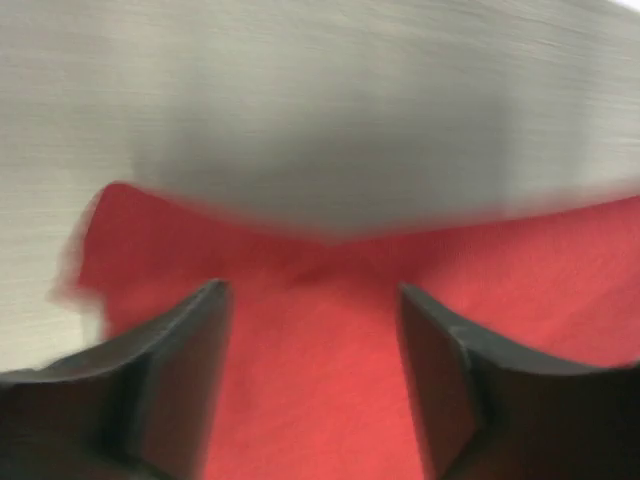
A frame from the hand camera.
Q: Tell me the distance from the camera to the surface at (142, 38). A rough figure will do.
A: about 9in
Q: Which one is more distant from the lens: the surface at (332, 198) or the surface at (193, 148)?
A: the surface at (332, 198)
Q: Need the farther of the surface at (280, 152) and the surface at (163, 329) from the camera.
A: the surface at (280, 152)
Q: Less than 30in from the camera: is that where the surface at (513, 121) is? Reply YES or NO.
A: YES
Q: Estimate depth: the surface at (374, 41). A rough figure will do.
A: about 12in
